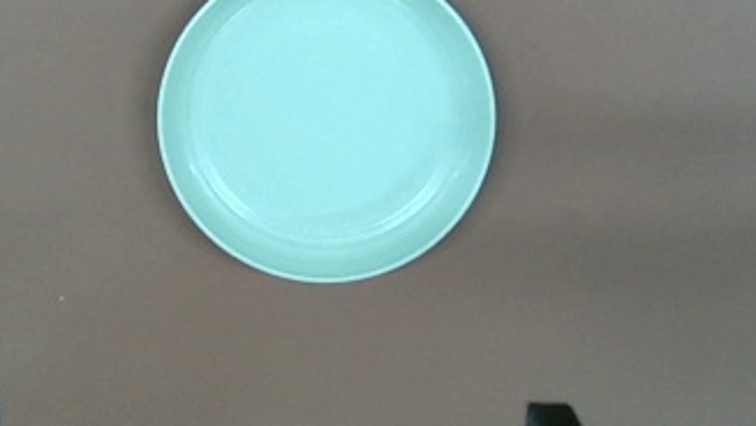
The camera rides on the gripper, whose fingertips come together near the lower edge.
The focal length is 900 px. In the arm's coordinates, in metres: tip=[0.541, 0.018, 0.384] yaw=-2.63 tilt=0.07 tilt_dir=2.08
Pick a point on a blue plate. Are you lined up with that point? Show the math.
Blue plate: pixel (327, 91)
Going straight down, the gripper lands at: (305, 77)
Gap right in the picture ≈ 0.013 m
Gap up in the picture ≈ -0.008 m
Picture right, in the arm's axes = (cos(yaw), sin(yaw)) = (cos(-2.63), sin(-2.63)) = (-0.872, -0.490)
Picture up, in the arm's axes = (-sin(yaw), cos(yaw)) = (0.490, -0.872)
Move = gap right × picture right + gap up × picture up = 0.013 × (-0.872, -0.490) + (-0.008) × (0.490, -0.872) = (-0.015, 0.001) m
Goal = tip + move = (0.541, 0.018) + (-0.015, 0.001) = (0.526, 0.019) m
Length of the move = √((-0.015)² + 0.001²) = 0.015 m
Lined up (within 0.02 m)? 0.015 < 0.02, so yes
